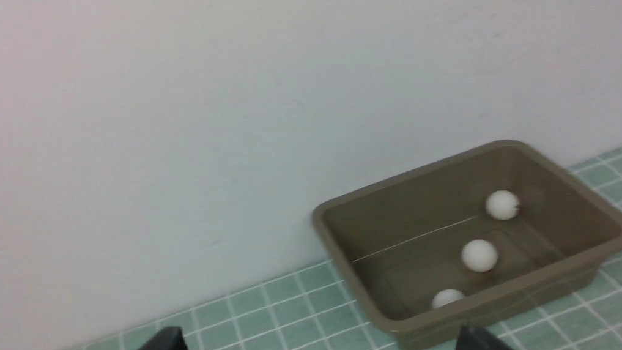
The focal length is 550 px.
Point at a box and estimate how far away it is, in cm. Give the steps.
Location: (532, 300)
Edge pixels: (347, 286), (595, 192)
Size in the image = √((595 − 347)² + (286 − 192)²) = 265 px
True size ≈ 30.3 cm
Distance from the camera = focal length × true size ÷ size in the image = 550 × 30.3 ÷ 265 = 62.9 cm
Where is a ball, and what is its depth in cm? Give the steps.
Location: (479, 255)
Edge pixels: (479, 239), (479, 272)
Size in the image = 272 − 239 = 33 px
True size ≈ 4.0 cm
Distance from the camera = focal length × true size ÷ size in the image = 550 × 4.0 ÷ 33 = 66.7 cm
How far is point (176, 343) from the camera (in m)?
0.107
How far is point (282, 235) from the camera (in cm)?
70.4
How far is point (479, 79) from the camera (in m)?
0.648
